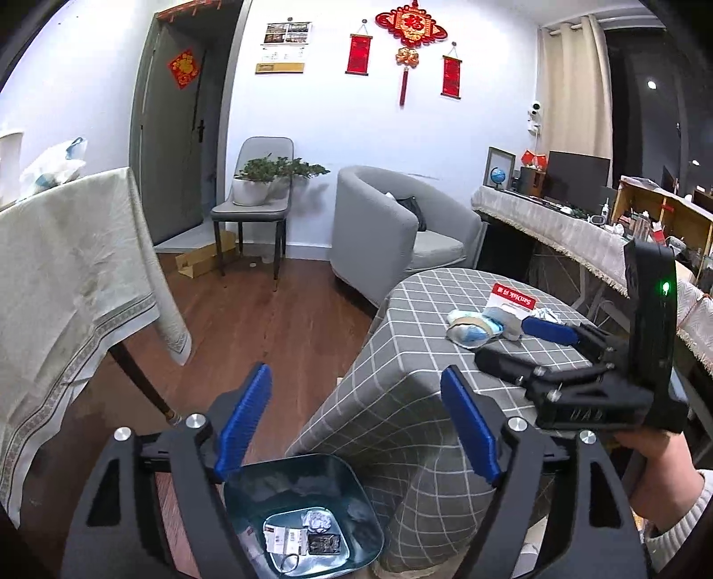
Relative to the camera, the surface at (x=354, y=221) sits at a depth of 1.22 meters.
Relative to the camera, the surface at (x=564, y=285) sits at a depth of 1.34 meters.
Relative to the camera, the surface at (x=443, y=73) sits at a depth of 1.30 meters.
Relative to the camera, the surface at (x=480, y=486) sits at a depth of 0.21 meters.
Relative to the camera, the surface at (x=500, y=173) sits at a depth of 1.56 meters.
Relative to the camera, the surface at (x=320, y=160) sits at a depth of 1.57 meters.
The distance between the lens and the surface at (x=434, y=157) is 1.60 meters.
